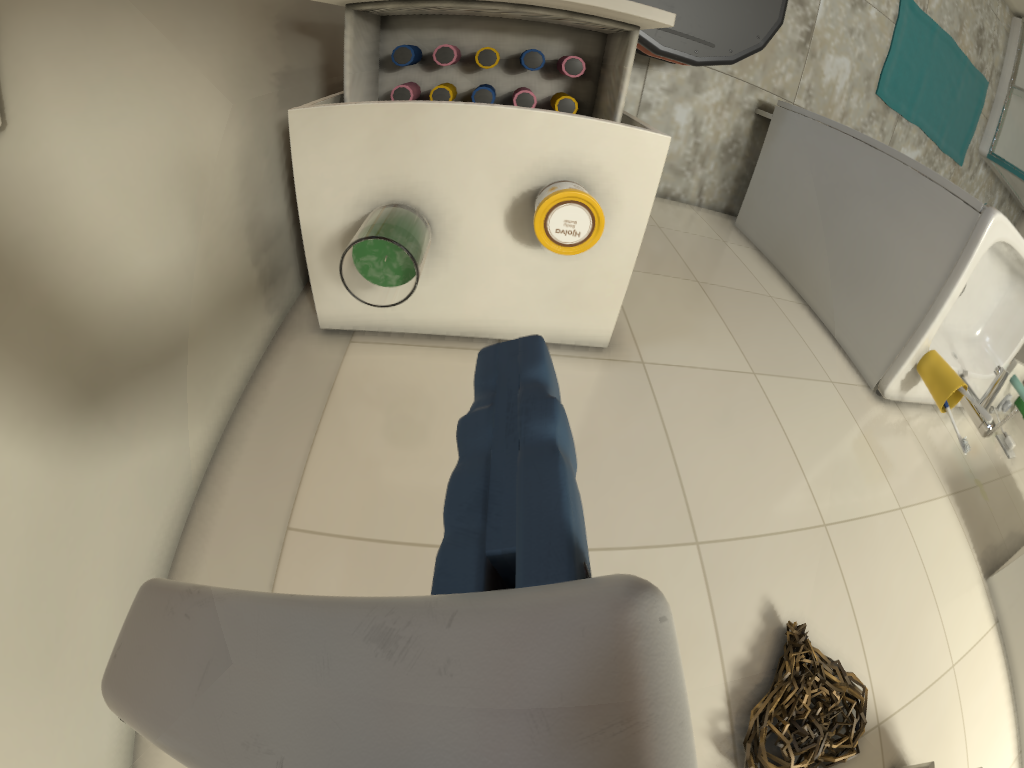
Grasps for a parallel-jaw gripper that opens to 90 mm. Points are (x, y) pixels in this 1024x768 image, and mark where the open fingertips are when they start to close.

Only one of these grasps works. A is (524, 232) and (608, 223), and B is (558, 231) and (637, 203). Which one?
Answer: A

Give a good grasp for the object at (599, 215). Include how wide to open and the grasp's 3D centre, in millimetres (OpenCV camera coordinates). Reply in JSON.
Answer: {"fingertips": [[524, 225], [606, 199]], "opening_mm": 90, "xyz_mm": [55, -178, 399]}

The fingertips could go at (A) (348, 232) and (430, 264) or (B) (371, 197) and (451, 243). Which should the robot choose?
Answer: A

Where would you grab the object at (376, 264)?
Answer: [[355, 227], [429, 261]]

